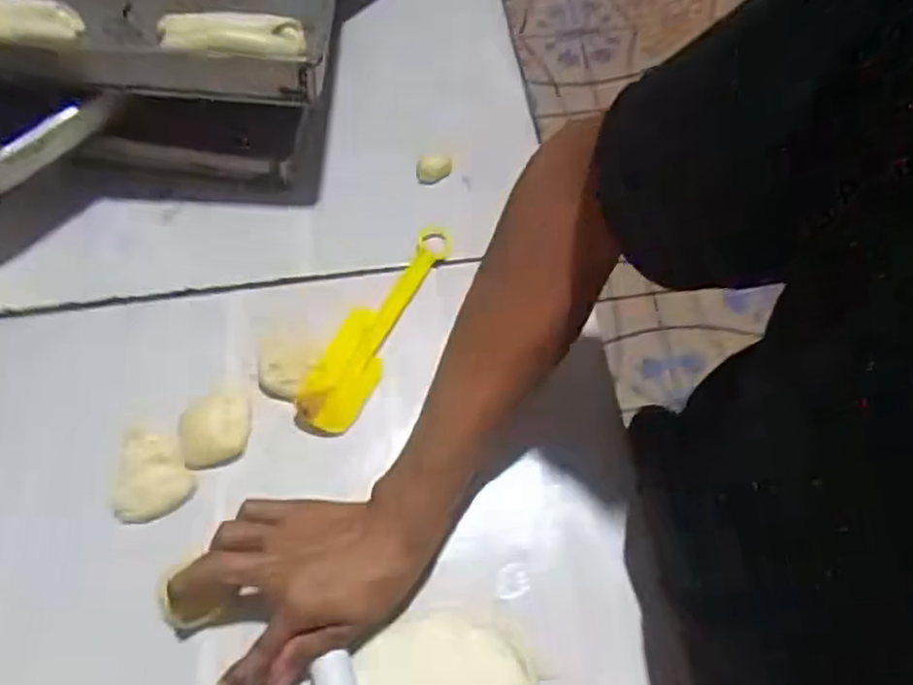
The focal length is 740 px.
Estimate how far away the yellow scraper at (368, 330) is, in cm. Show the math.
Opposite edges: (435, 227), (311, 431)
Actual span ≈ 18.3 cm
Apparent span = √((435 - 311)² + (431 - 227)²) = 239 px
Distance = focal length · actual span / apparent span = 740 · 18.3 / 239 = 56.7 cm
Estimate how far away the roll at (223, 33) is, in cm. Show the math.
Opposite edges: (157, 28), (306, 40)
Actual span ≈ 11.0 cm
Apparent span = √((306 - 157)² + (40 - 28)²) = 149 px
Distance = focal length · actual span / apparent span = 740 · 11.0 / 149 = 54.6 cm
